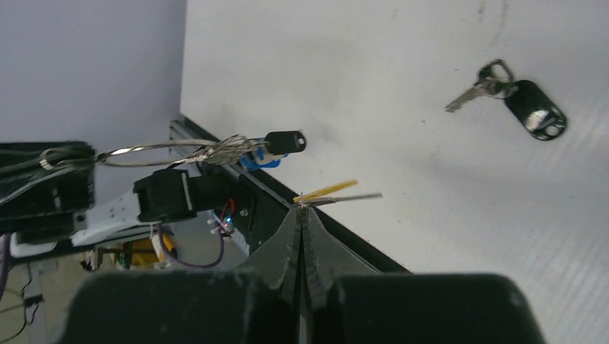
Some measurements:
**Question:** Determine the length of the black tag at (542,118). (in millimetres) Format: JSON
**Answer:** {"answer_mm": 42}

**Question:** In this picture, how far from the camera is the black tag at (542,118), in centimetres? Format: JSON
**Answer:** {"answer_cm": 21}

